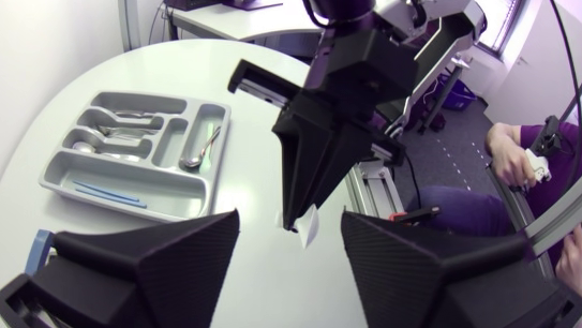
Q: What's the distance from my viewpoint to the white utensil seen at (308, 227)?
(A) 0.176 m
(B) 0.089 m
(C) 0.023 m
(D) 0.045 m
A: A
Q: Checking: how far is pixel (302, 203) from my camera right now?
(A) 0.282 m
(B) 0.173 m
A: B
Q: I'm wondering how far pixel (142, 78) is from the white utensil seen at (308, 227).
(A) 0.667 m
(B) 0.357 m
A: A
